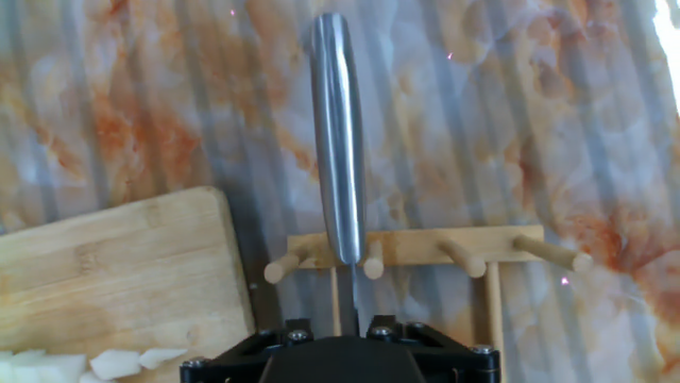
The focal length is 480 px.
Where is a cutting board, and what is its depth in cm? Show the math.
Location: (121, 277)
Endpoints: (100, 212), (130, 349)
Apparent span = √((130 - 100)² + (349 - 212)²) = 140 px
True span ≈ 9.0 cm
Distance = focal length · true span / apparent span = 480 · 9.0 / 140 = 30.9 cm
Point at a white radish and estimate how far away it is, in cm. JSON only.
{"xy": [114, 365], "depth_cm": 29.6}
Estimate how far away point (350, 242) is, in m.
0.221
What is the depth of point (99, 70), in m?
0.332
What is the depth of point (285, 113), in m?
0.321
